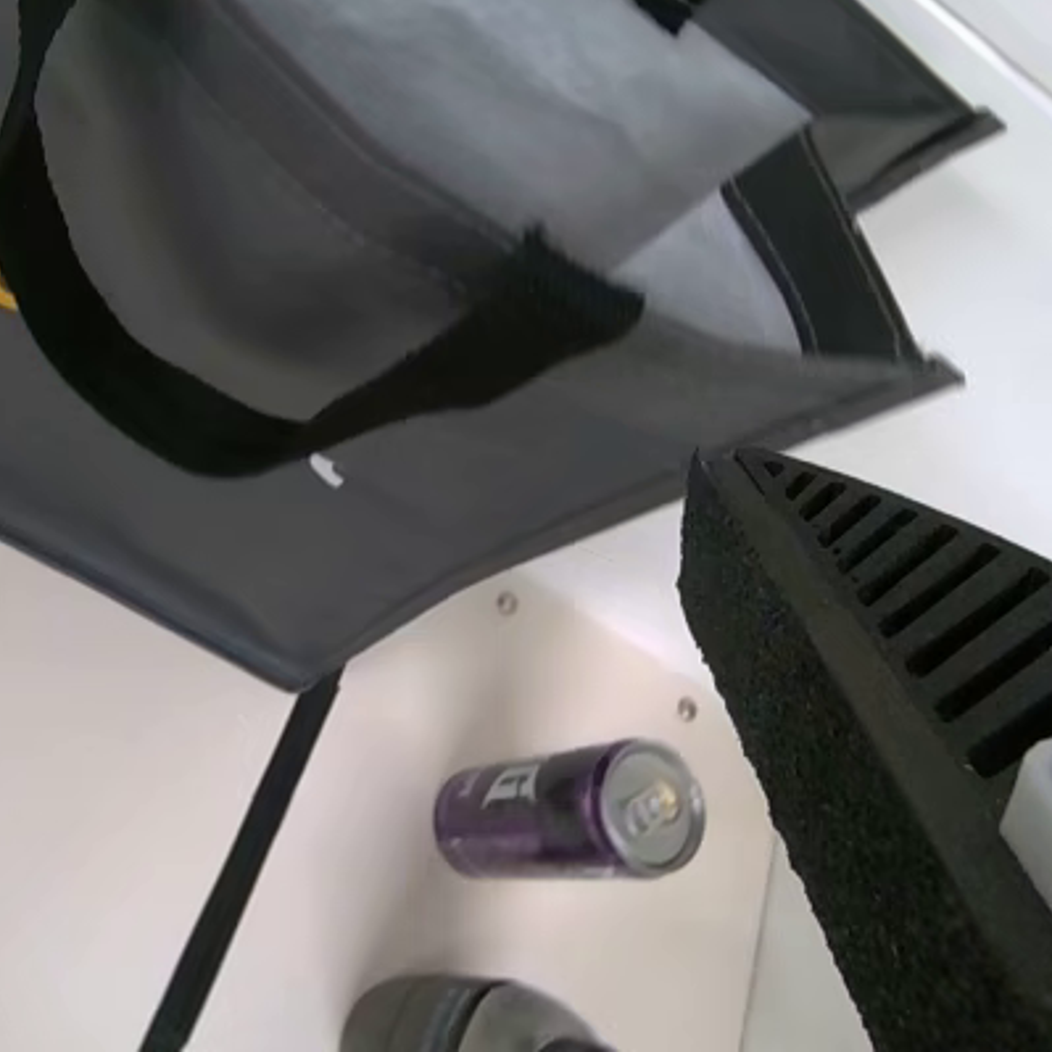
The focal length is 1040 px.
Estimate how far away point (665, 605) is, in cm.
60.0
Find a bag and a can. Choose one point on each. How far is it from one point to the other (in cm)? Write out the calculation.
Bag: at (357, 333), depth ≈ 24.5 cm
Can: at (602, 808), depth ≈ 43.1 cm
Difference across the image ≈ 20.5 cm
Depth difference = 43.1 - 24.5 = 18.6 cm
Total distance = √(difference across the image² + depth difference²) = √(20.5² + 18.6²) = 27.7 cm
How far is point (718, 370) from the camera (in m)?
0.226
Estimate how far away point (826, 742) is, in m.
0.079
